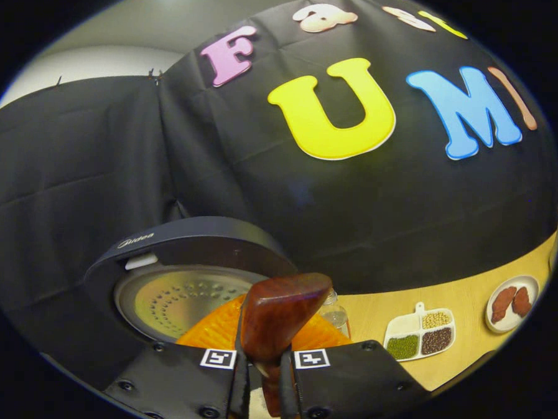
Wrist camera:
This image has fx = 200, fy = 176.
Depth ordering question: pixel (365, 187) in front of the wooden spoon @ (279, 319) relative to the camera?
no
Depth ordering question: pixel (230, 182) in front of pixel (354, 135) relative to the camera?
no
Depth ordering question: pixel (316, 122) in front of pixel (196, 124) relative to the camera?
yes
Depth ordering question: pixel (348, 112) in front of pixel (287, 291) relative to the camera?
no
